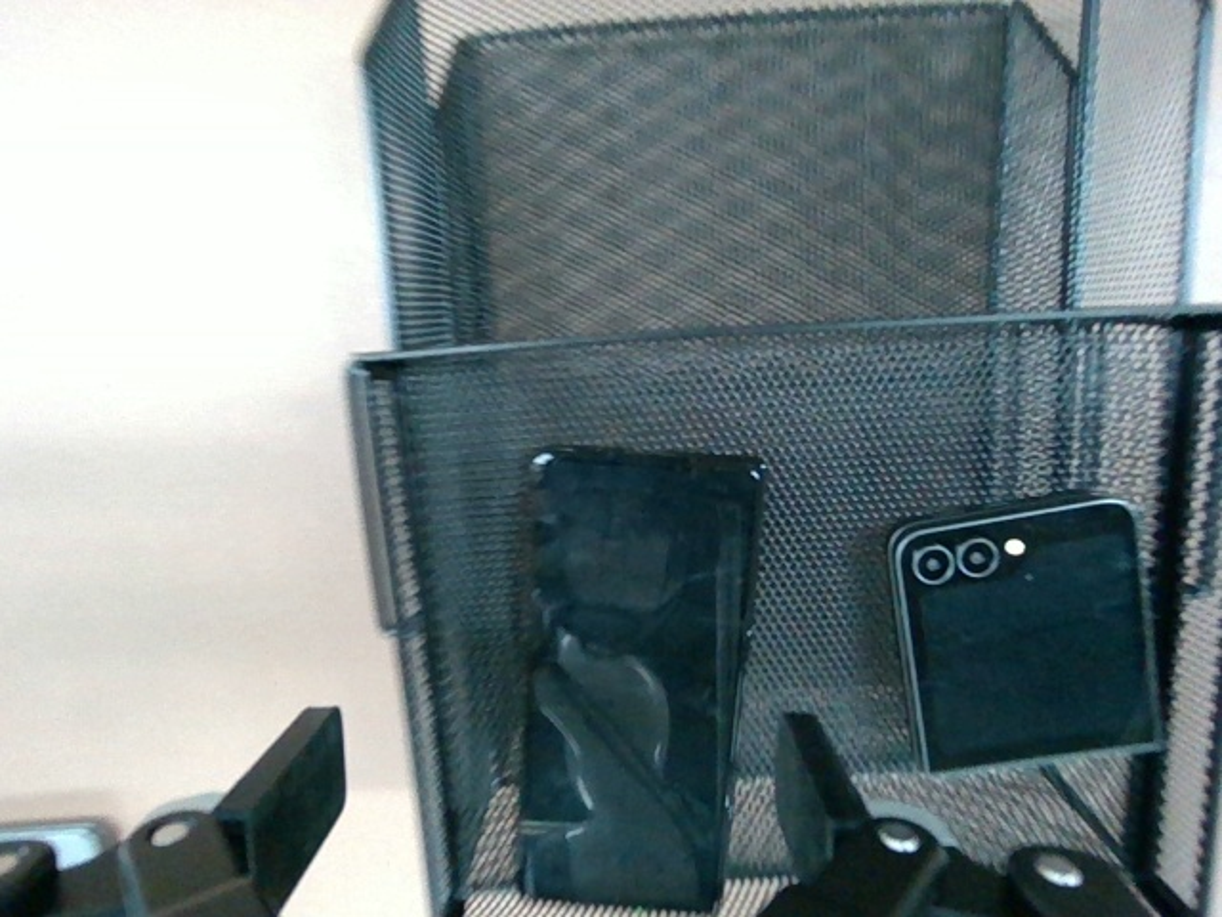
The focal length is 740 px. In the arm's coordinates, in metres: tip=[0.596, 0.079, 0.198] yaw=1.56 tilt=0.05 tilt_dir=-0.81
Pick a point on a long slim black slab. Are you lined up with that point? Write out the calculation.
Long slim black slab: pixel (638, 669)
Where the gripper would land: (585, 622)
Offset right in the picture ≈ 0.016 m
Offset up in the picture ≈ -0.015 m
Picture right, in the arm's axes = (cos(yaw), sin(yaw)) = (cos(1.56), sin(1.56)) = (0.011, 1.000)
Picture up, in the arm's axes = (-sin(yaw), cos(yaw)) = (-1.000, 0.011)
Move = offset right · picture right + offset up · picture up = 0.016 · (0.011, 1.000) + (-0.015) · (-1.000, 0.011) = (0.015, 0.016) m
New position = tip + move = (0.596, 0.079) + (0.015, 0.016) = (0.611, 0.095) m
Distance to move = √(0.015² + 0.016²) = 0.022 m
Lined up (within 0.02 m)? 0.022 ≥ 0.02, so no
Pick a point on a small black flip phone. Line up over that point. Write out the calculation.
Small black flip phone: pixel (1030, 631)
Where the gripper would land: (585, 622)
Offset right in the picture ≈ 0.135 m
Offset up in the picture ≈ -0.003 m
Picture right, in the arm's axes = (cos(yaw), sin(yaw)) = (cos(1.56), sin(1.56)) = (0.011, 1.000)
Picture up, in the arm's axes = (-sin(yaw), cos(yaw)) = (-1.000, 0.011)
Move = offset right · picture right + offset up · picture up = 0.135 · (0.011, 1.000) + (-0.003) · (-1.000, 0.011) = (0.004, 0.135) m
New position = tip + move = (0.596, 0.079) + (0.004, 0.135) = (0.600, 0.214) m
Distance to move = √(0.004² + 0.135²) = 0.135 m
Lined up before moving (within 0.02 m)? 0.135 ≥ 0.02, so no
